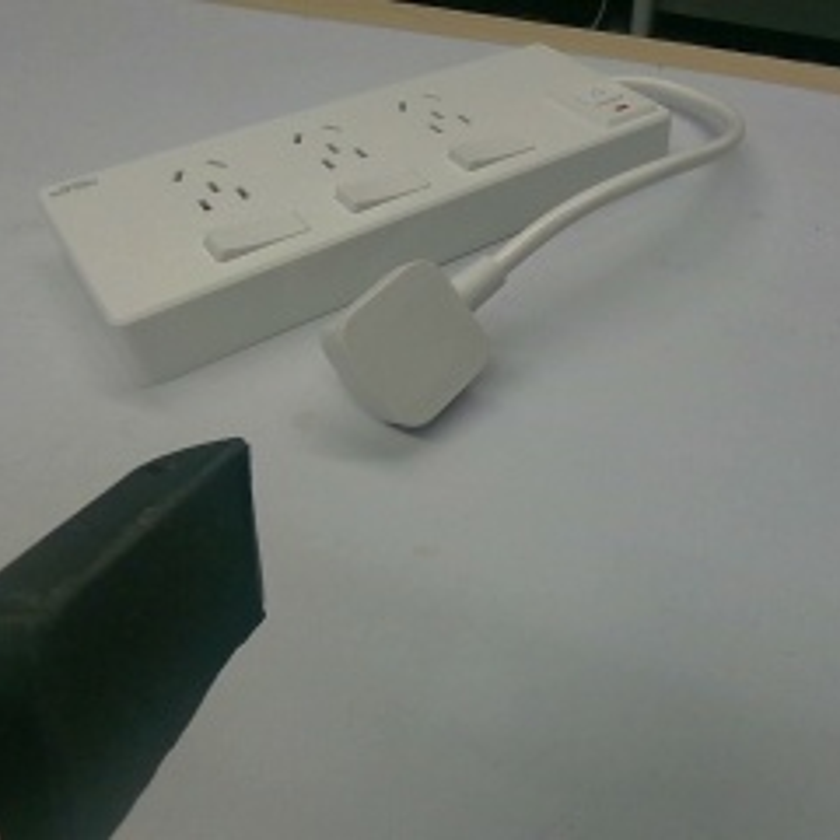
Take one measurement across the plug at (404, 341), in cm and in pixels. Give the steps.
True size ≈ 3.6 cm
Edge pixels: (362, 299), (457, 394)
Apparent size = sqrt((457 - 362)^2 + (394 - 299)^2) = 134 px
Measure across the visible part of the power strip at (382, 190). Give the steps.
True size ≈ 20.6 cm
Edge pixels: (90, 288), (647, 102)
Apparent size = sqrt((647 - 90)^2 + (288 - 102)^2) = 587 px
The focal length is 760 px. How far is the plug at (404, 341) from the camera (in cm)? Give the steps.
Distance from the camera = focal length * true size / apparent size = 760 * 3.6 / 134 = 20.4 cm
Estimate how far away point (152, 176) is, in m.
0.256
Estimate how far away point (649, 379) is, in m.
0.228
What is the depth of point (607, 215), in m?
0.290
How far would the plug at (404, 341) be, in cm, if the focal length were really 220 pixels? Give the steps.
Distance from the camera = focal length * true size / apparent size = 220 * 3.6 / 134 = 5.9 cm
